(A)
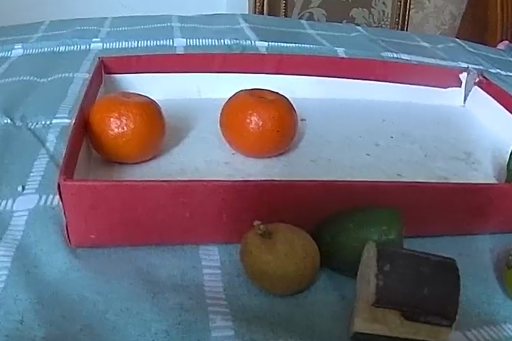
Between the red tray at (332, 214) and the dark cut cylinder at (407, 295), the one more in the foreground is the dark cut cylinder.
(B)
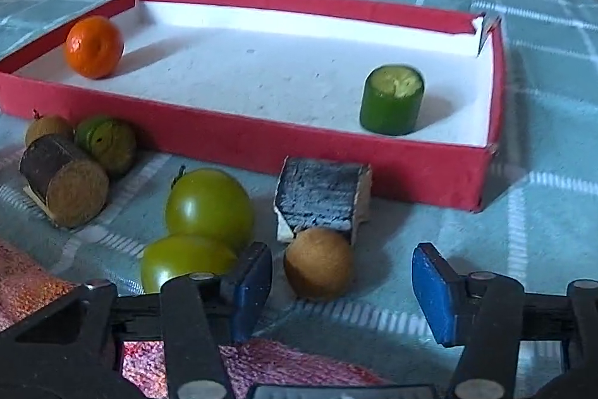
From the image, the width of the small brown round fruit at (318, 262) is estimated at 24mm.
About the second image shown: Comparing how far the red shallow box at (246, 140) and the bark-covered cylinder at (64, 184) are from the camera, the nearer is the bark-covered cylinder.
